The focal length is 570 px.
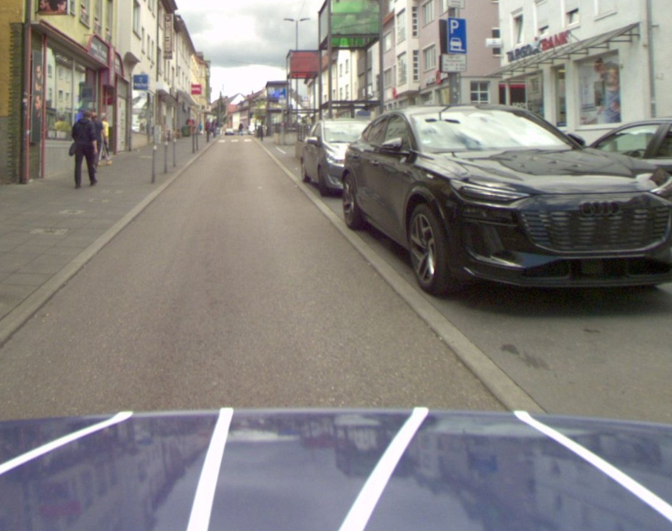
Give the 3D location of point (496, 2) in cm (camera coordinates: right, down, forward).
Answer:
(882, -1436, 3130)

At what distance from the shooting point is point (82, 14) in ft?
49.0

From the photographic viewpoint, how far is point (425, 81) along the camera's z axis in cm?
3799

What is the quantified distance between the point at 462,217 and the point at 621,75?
1829 centimetres

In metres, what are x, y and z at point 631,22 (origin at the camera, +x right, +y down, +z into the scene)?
(9.11, -7.60, 18.63)

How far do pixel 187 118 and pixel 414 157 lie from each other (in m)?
51.1

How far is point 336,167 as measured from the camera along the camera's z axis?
424 inches

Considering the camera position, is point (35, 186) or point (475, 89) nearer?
point (35, 186)

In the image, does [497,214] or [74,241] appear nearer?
[497,214]

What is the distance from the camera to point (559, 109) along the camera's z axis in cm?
2355

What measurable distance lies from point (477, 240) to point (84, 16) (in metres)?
15.6

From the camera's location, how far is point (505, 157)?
22.5 feet

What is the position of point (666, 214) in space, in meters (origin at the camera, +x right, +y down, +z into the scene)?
(2.34, -0.42, 4.72)

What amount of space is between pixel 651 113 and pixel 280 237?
594 inches

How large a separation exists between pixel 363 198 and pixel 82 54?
1135 cm

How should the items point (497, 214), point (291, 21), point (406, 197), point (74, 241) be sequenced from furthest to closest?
point (291, 21) > point (74, 241) > point (406, 197) > point (497, 214)

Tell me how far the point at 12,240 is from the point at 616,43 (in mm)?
19402

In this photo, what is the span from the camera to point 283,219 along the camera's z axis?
9594 millimetres

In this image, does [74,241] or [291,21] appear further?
[291,21]

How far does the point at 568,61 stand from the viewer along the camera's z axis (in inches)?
872

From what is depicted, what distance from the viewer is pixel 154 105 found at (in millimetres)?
30780

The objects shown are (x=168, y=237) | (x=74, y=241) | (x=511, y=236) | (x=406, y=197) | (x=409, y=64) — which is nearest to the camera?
(x=511, y=236)

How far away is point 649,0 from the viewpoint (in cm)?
1797
